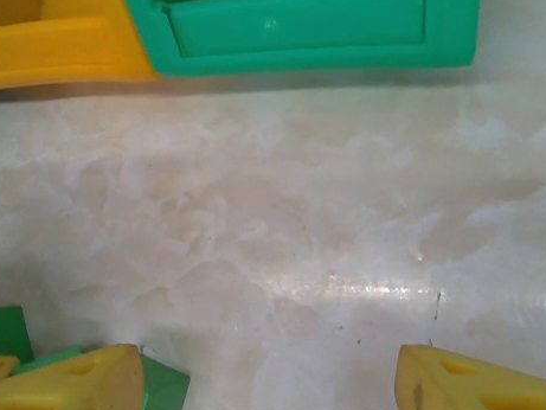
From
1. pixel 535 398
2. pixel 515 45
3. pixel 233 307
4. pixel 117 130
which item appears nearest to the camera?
pixel 535 398

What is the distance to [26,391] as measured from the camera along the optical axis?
0.071 meters

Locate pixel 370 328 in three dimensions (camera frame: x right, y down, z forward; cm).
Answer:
(3.6, 4.6, 17.4)

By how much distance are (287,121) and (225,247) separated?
0.060 meters

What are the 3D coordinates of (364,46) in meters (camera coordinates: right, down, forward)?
(0.030, -0.053, 0.154)

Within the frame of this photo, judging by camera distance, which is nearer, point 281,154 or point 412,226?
point 412,226

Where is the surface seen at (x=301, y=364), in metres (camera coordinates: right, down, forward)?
(0.011, 0.062, 0.182)

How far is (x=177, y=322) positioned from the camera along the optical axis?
206 millimetres

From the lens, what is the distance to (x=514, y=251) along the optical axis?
15.9 cm

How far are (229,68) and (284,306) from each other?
9.6cm

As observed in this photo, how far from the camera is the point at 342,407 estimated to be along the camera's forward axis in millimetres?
174

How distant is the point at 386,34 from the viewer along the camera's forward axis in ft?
0.489

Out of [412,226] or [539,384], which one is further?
[412,226]

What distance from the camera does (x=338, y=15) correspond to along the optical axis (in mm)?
151

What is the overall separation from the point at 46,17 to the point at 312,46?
0.597 ft

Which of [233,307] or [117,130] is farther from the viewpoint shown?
[117,130]

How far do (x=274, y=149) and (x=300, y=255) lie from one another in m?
0.046

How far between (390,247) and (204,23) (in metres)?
0.107

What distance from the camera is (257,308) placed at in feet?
0.631

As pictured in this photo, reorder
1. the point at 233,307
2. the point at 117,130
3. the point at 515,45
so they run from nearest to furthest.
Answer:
the point at 515,45 → the point at 233,307 → the point at 117,130

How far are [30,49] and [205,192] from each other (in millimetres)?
103

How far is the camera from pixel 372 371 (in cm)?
17.2

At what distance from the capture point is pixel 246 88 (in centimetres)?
20.8
